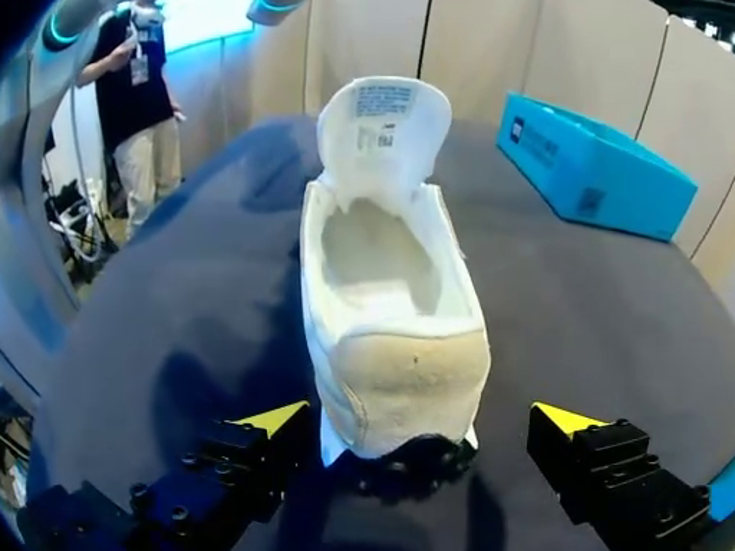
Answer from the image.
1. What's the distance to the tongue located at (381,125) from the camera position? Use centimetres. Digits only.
16.8
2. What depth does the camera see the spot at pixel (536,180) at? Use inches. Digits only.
17.8
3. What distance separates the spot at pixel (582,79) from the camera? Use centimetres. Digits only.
117.7
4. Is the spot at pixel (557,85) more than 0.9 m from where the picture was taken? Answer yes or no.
Yes
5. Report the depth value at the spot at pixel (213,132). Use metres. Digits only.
1.835
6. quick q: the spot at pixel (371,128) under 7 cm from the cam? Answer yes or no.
No
